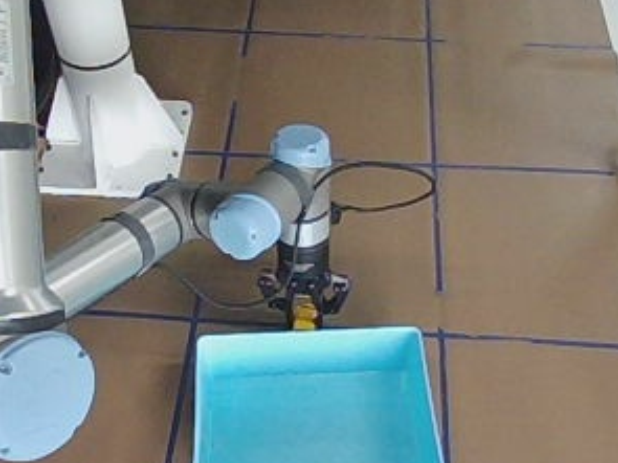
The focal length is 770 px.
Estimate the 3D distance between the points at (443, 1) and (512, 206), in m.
0.668
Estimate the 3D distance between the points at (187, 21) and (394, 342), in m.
1.003
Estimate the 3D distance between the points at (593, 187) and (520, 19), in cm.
55.0
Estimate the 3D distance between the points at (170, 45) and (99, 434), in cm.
96.9
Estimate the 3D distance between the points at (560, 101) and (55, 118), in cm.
99.8
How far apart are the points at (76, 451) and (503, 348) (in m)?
0.671
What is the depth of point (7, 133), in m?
0.620
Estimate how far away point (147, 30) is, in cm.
170.5
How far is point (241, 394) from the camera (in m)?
1.165
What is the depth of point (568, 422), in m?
1.149
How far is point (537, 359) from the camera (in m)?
1.215
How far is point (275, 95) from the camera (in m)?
1.589
